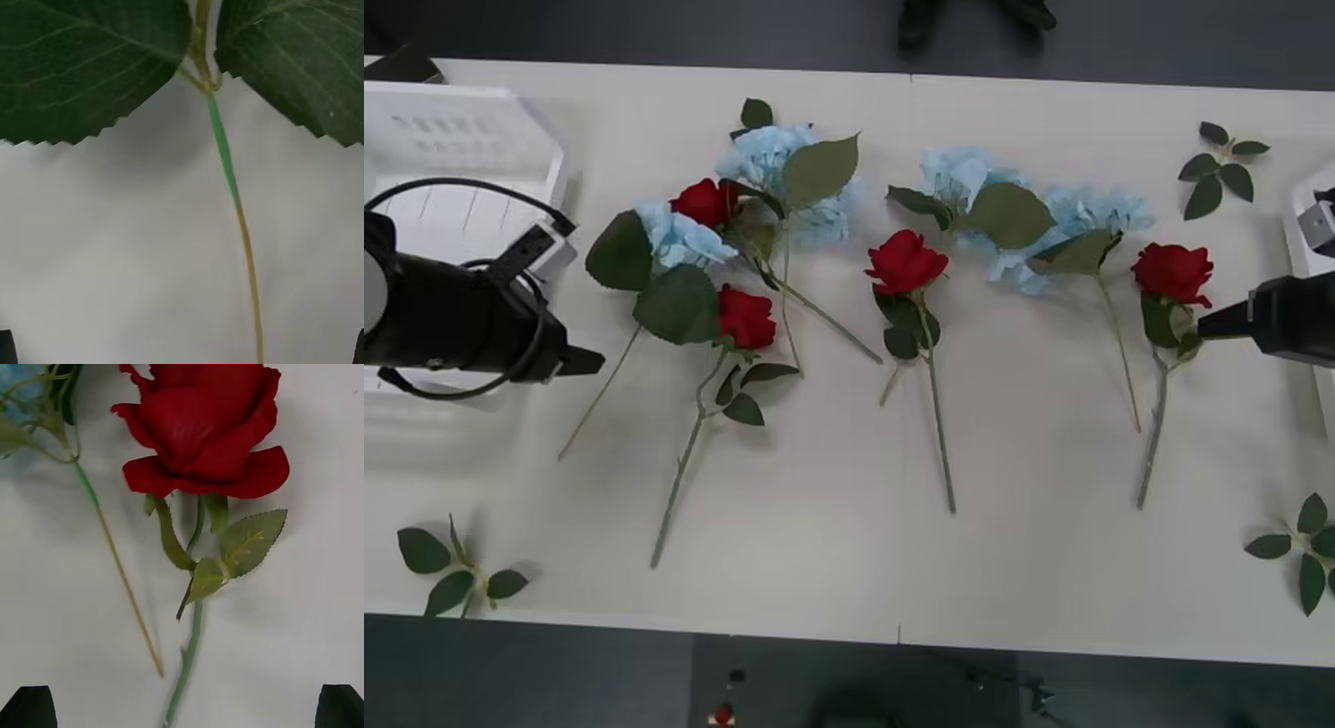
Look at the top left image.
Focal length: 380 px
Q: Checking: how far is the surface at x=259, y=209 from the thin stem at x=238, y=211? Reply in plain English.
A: Straight line: 1.1 cm.
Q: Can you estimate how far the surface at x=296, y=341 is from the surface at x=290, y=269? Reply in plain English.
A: About 3.6 cm.
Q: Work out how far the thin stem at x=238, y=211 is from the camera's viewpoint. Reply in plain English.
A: 19.4 cm, roughly.
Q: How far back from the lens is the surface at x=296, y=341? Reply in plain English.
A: Roughly 19.7 cm.
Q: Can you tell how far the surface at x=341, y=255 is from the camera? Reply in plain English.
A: It's roughly 19.8 cm from the lens.
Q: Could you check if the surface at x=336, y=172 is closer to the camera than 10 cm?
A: No
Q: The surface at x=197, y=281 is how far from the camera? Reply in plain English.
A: It's about 19.3 cm away.
